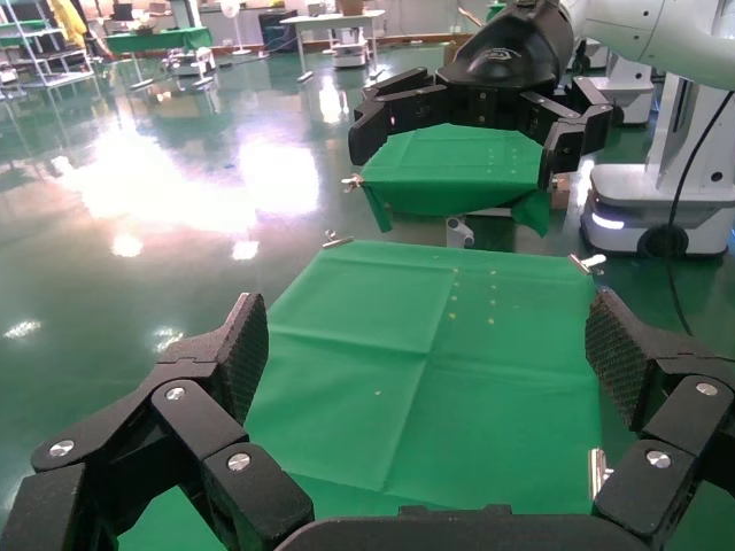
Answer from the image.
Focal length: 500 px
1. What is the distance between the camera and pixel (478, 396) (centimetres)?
72.7 centimetres
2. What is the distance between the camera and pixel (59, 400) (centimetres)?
143.3 centimetres
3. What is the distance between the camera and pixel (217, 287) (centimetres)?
189.2 centimetres
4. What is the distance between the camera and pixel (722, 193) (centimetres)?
164.8 centimetres
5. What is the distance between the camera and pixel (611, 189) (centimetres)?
178.0 centimetres
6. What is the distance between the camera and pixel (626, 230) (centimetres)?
180.3 centimetres
